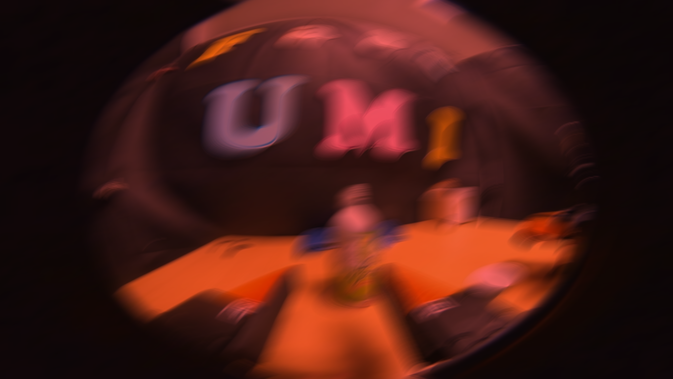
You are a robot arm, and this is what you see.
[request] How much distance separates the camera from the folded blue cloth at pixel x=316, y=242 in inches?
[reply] around 17.8 inches
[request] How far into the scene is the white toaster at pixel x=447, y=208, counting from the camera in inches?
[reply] around 21.9 inches
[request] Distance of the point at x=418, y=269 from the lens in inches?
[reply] around 11.1 inches
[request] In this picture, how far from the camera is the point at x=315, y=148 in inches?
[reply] around 19.6 inches
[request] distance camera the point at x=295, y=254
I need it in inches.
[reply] around 16.8 inches
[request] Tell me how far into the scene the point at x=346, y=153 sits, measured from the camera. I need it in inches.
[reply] around 20.7 inches
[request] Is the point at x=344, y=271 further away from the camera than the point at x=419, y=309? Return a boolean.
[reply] true
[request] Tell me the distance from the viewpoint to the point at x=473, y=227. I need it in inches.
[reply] around 18.9 inches
